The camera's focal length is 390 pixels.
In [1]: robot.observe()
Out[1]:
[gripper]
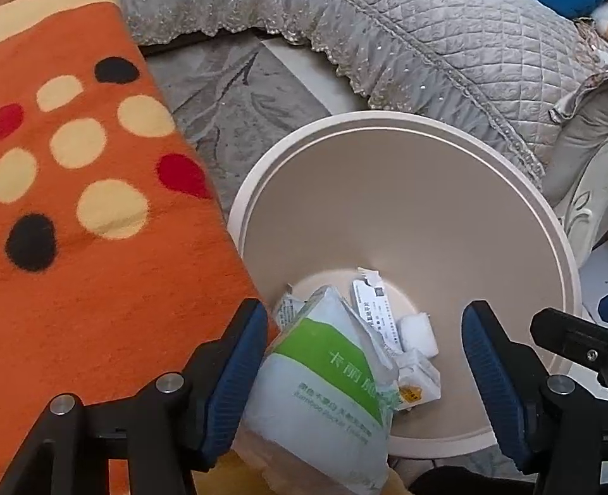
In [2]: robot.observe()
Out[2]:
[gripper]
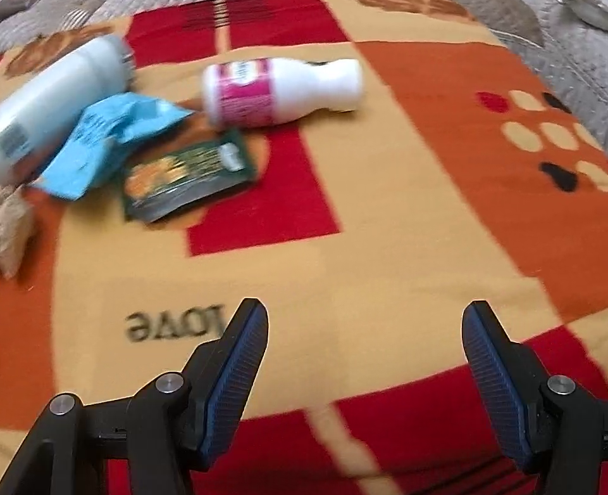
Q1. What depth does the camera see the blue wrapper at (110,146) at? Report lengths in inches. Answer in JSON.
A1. {"answer_in": 9.0}

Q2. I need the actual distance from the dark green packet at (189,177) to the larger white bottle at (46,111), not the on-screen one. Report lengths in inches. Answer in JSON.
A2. {"answer_in": 5.7}

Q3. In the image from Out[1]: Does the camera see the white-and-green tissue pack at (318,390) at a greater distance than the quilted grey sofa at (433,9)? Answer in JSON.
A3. {"answer": false}

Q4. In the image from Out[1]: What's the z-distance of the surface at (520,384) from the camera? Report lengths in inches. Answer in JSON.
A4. {"answer_in": 2.9}

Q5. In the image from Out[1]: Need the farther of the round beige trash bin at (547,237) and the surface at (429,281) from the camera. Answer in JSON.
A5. {"answer": "surface at (429,281)"}

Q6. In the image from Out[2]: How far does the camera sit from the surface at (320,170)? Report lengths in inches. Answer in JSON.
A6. {"answer_in": 9.8}

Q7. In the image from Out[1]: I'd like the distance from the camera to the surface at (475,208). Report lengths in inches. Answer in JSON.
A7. {"answer_in": 13.5}

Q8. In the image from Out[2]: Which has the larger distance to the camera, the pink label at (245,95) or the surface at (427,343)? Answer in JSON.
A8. {"answer": "pink label at (245,95)"}

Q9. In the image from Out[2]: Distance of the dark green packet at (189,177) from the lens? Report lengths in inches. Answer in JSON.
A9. {"answer_in": 8.9}

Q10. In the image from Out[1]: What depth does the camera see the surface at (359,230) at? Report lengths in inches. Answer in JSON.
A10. {"answer_in": 17.2}

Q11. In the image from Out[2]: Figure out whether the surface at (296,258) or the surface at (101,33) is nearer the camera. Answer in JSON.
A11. {"answer": "surface at (296,258)"}

